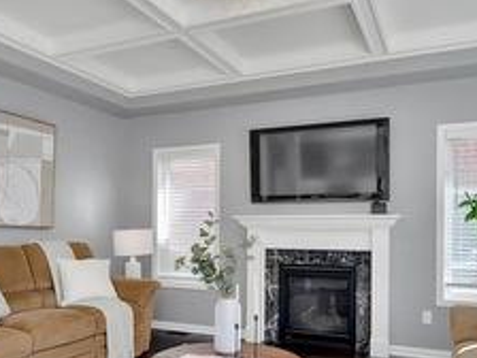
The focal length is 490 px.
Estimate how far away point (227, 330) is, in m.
2.977
